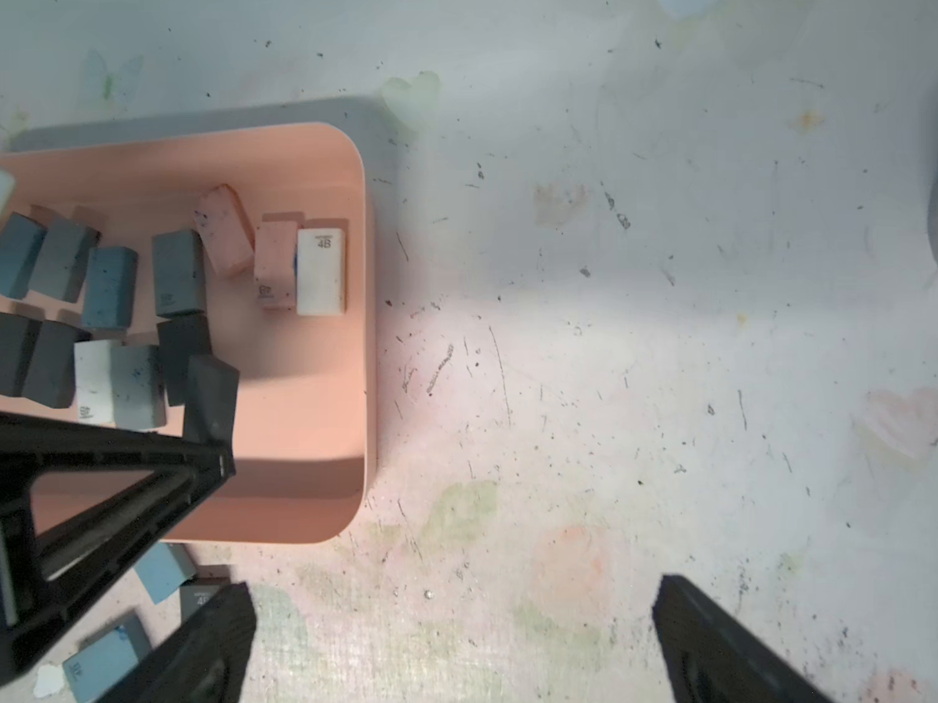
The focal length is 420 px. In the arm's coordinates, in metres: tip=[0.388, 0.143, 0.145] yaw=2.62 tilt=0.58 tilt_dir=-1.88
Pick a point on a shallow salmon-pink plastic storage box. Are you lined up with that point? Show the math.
Shallow salmon-pink plastic storage box: pixel (133, 187)
Where the gripper would land: (477, 483)
Offset right in the picture ≈ -0.203 m
Offset up in the picture ≈ 0.158 m
Picture right, in the arm's axes = (cos(yaw), sin(yaw)) = (cos(2.62), sin(2.62)) = (-0.867, 0.498)
Picture up, in the arm's axes = (-sin(yaw), cos(yaw)) = (-0.498, -0.867)
Move = offset right · picture right + offset up · picture up = -0.203 · (-0.867, 0.498) + 0.158 · (-0.498, -0.867) = (0.097, -0.238) m
Goal = tip + move = (0.388, 0.143) + (0.097, -0.238) = (0.485, -0.095) m
Length of the move = √(0.097² + (-0.238)²) = 0.257 m
Lined up (within 0.02 m)? 0.257 ≥ 0.02, so no
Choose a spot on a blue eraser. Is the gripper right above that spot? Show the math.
Blue eraser: pixel (95, 669)
Where the gripper would land: (477, 483)
Offset right in the picture ≈ -0.214 m
Offset up in the picture ≈ -0.101 m
Picture right, in the arm's axes = (cos(yaw), sin(yaw)) = (cos(2.62), sin(2.62)) = (-0.867, 0.498)
Picture up, in the arm's axes = (-sin(yaw), cos(yaw)) = (-0.498, -0.867)
Move = offset right · picture right + offset up · picture up = -0.214 · (-0.867, 0.498) + (-0.101) · (-0.498, -0.867) = (0.236, -0.019) m
Goal = tip + move = (0.388, 0.143) + (0.236, -0.019) = (0.624, 0.124) m
Length of the move = √(0.236² + (-0.019)²) = 0.237 m
Lined up (within 0.02 m)? 0.237 ≥ 0.02, so no
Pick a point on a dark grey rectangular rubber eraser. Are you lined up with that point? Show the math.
Dark grey rectangular rubber eraser: pixel (16, 330)
Where the gripper would land: (477, 483)
Offset right in the picture ≈ -0.275 m
Offset up in the picture ≈ 0.079 m
Picture right, in the arm's axes = (cos(yaw), sin(yaw)) = (cos(2.62), sin(2.62)) = (-0.867, 0.498)
Picture up, in the arm's axes = (-sin(yaw), cos(yaw)) = (-0.498, -0.867)
Move = offset right · picture right + offset up · picture up = -0.275 · (-0.867, 0.498) + 0.079 · (-0.498, -0.867) = (0.199, -0.205) m
Goal = tip + move = (0.388, 0.143) + (0.199, -0.205) = (0.587, -0.062) m
Length of the move = √(0.199² + (-0.205)²) = 0.286 m
Lined up (within 0.02 m)? 0.286 ≥ 0.02, so no
